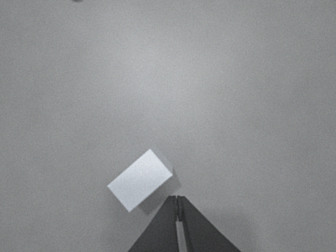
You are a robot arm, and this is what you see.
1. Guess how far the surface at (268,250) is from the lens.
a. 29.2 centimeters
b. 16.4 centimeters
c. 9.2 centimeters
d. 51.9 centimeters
b.
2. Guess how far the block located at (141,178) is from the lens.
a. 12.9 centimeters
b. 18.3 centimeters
a.
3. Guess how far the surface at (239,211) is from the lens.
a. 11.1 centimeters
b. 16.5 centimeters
b.
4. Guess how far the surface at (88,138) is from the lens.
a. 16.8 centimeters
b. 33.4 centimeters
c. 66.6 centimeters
a.
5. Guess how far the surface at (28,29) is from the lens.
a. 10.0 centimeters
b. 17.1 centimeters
b.
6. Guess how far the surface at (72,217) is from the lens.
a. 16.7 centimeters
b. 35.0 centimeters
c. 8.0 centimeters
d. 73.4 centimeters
a.
